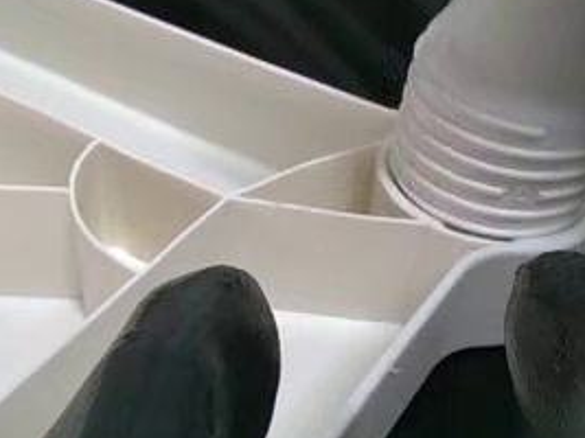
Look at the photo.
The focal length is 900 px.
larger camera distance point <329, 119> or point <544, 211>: Point <329, 119>.
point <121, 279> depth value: 18.8 centimetres.
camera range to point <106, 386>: 7.3 centimetres.
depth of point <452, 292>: 19.7 centimetres.
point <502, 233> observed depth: 20.4 centimetres.
